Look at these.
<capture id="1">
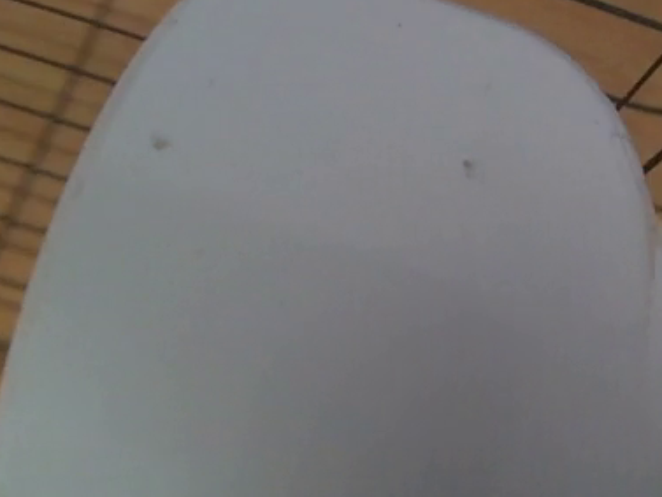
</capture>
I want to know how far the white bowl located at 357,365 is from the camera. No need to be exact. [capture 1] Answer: Around 58 millimeters.
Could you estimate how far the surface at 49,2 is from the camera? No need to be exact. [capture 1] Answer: Around 369 millimeters.
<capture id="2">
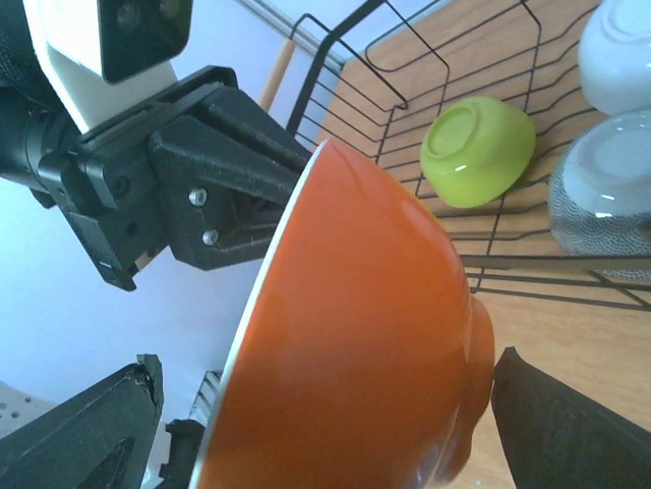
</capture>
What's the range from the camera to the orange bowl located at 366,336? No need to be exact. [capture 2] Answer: Around 72 millimeters.
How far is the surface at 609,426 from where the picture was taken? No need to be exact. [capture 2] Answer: Around 60 millimeters.
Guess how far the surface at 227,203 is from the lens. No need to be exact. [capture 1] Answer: Around 61 millimeters.
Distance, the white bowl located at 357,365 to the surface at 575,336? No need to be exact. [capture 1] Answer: Around 21 millimeters.
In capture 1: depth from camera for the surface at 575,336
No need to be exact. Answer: Around 62 millimeters.
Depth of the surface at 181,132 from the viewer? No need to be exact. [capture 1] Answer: Around 64 millimeters.
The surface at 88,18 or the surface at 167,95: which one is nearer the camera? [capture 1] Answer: The surface at 167,95.
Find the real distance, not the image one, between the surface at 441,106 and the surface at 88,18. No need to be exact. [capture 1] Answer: Around 342 millimeters.
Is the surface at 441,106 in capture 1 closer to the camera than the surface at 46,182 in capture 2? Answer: Yes.
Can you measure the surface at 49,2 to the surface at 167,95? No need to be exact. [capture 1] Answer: Around 349 millimeters.
